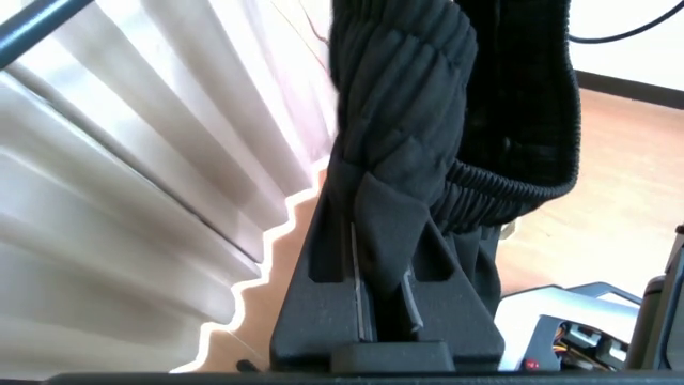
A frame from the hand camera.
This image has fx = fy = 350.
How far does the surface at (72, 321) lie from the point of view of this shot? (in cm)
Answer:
About 82.4cm
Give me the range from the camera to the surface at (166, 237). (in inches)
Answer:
About 38.0in
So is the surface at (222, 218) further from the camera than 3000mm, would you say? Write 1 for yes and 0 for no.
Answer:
0
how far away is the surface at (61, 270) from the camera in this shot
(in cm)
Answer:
About 76.2cm
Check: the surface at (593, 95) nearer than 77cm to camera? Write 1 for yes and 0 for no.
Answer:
0
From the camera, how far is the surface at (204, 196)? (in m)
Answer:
About 1.013m
